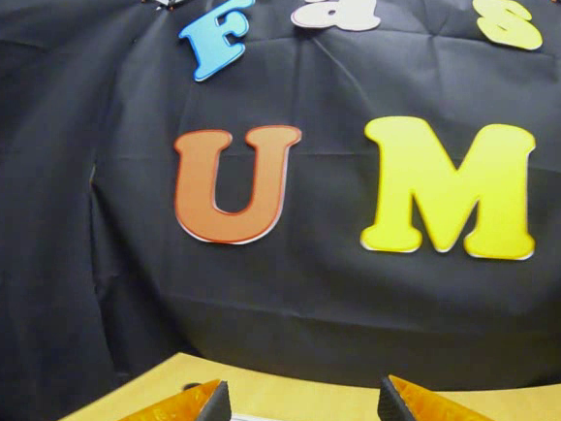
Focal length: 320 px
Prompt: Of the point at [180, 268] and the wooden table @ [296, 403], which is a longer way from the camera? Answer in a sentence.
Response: Of the point at [180, 268] and the wooden table @ [296, 403], the camera is farther from the point at [180, 268].

